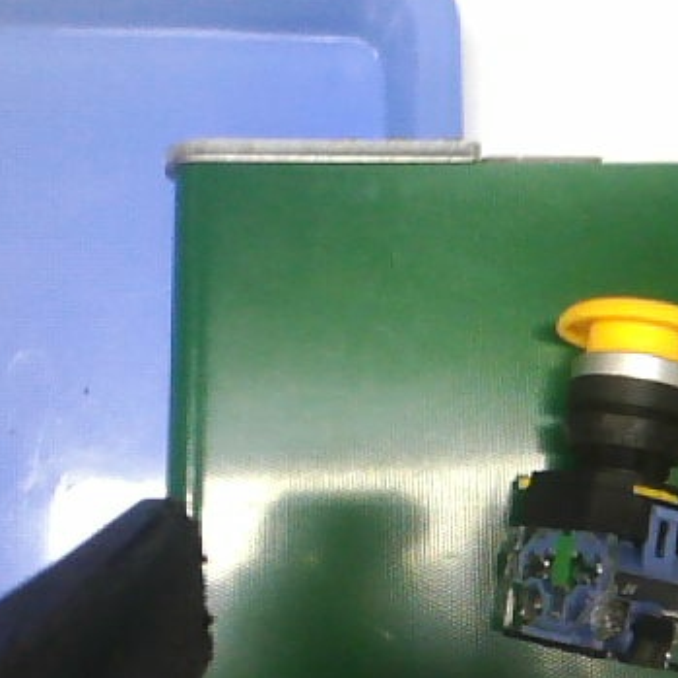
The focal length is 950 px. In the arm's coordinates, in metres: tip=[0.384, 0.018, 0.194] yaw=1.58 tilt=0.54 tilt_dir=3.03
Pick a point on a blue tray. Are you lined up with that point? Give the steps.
Blue tray: pixel (32, 55)
Going straight down, the gripper lands at: (417, 561)
Gap right in the image ≈ -0.120 m
Gap up in the image ≈ 0.145 m
Image right, in the arm's axes = (cos(yaw), sin(yaw)) = (cos(1.58), sin(1.58)) = (-0.009, 1.000)
Image up, in the arm's axes = (-sin(yaw), cos(yaw)) = (-1.000, -0.009)
Move = gap right * image right + gap up * image up = -0.120 * (-0.009, 1.000) + 0.145 * (-1.000, -0.009) = (-0.144, -0.121) m
Goal = tip + move = (0.384, 0.018) + (-0.144, -0.121) = (0.240, -0.103) m
Distance to move = sqrt((-0.144)^2 + (-0.121)^2) = 0.188 m
Lined up (within 0.02 m)? 0.188 >= 0.02, so no
